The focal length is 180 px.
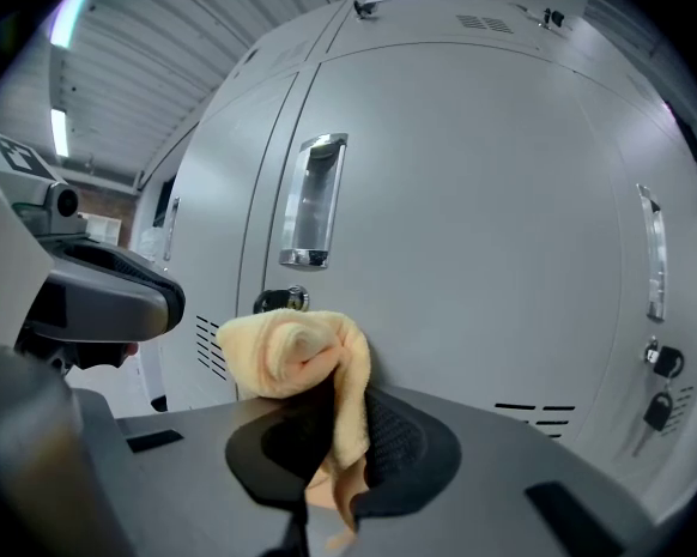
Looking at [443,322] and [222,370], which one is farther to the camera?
[222,370]

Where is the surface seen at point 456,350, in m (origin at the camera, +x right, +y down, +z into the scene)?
(0.059, 0.038, 0.086)

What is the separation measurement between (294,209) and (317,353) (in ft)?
0.34

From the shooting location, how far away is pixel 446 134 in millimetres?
94

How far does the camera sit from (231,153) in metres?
0.17

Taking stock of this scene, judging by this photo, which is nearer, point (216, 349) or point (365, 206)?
point (365, 206)

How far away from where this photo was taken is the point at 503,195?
0.266 ft

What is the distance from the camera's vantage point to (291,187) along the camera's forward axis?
132 mm

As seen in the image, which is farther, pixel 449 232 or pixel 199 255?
pixel 199 255

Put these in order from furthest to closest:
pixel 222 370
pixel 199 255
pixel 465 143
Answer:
pixel 199 255, pixel 222 370, pixel 465 143

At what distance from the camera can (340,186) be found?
117mm

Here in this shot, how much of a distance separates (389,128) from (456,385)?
17.0 cm

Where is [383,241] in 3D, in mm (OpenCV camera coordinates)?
(21, -22, 105)

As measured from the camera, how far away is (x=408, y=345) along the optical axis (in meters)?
0.10

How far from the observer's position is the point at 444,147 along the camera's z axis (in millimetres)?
94

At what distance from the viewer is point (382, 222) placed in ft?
0.35

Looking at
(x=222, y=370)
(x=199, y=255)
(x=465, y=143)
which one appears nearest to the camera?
(x=465, y=143)

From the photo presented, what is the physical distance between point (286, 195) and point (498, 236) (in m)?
0.15

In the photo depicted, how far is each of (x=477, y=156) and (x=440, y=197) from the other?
3.9 centimetres

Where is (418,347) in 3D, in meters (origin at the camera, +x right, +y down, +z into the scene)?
(0.039, 0.039, 0.094)

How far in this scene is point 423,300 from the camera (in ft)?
0.31

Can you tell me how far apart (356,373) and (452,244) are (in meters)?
0.09

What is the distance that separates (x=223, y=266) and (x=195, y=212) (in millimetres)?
117
